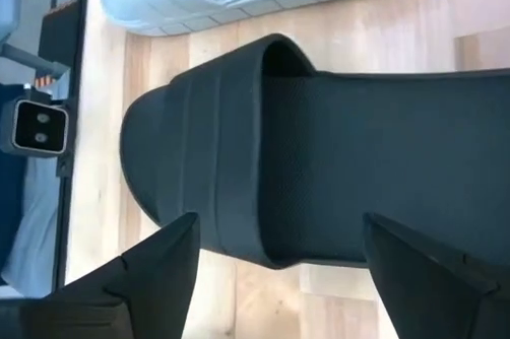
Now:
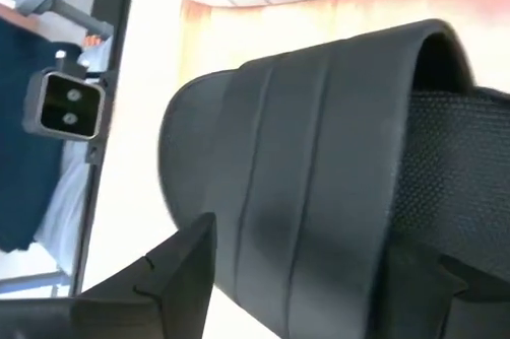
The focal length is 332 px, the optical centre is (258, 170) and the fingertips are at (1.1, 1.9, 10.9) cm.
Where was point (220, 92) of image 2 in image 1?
[162, 101]
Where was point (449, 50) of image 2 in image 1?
[291, 50]
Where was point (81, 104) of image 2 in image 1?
[50, 125]
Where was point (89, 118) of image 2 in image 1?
[58, 136]
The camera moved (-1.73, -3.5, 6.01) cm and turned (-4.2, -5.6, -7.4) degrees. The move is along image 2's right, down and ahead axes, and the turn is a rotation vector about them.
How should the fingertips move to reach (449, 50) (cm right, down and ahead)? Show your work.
In image 1: (291, 50)
Lens distortion: small
Corrected for the turn = (291, 50) rotated by (4.2, 5.6, 7.4) degrees = (343, 27)
Parallax in x = 343 - 449 = -106 px
Pixels from centre = 343 - 258 = 85 px
Depth = (focal length · move right - pixels from centre · move ahead) / parallax = (332 · (-1.73) - 85 · 6.01) / (-106) = (-574.36 - 510.85) / (-106) = -1085.21 / (-106) = 10.2 cm
Right of the camera = (x - centre x) · depth / focal length = (449 - 258) · 10.2 / 332 = 5.9 cm
Down from the camera = (y - centre y) · depth / focal length = (50 - 170) · 10.2 / 332 = -3.7 cm
From the fingertips = (right, down, depth) - fingertips = (5.9, -3.7, 10.2) - (1.1, 1.9, 10.9) = (4.8, -5.6, -0.7) cm
Between the fingers? no
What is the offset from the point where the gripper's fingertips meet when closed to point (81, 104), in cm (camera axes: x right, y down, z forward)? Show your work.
In image 1: (50, 125)
Lens distortion: small
Corrected for the turn = (50, 125) rotated by (4.2, 5.6, 7.4) degrees = (99, 80)
Parallax in y = 80 - 104 = -24 px
Pixels from centre = 80 - 170 = -90 px
Depth = (focal length · move down - pixels from centre · move ahead) / parallax = (332 · (-3.5) - (-90) · 6.01) / (-24) = (-1162 - (-540.9)) / (-24) = -621.1 / (-24) = 25.9 cm
Right of the camera ≈ -14.0 cm
Down from the camera ≈ -5.2 cm
From the fingertips = (right, down, depth) - fingertips = (-14.0, -5.2, 25.9) - (1.1, 1.9, 10.9) = (-15.1, -7.1, 15.0) cm
Between the fingers? no
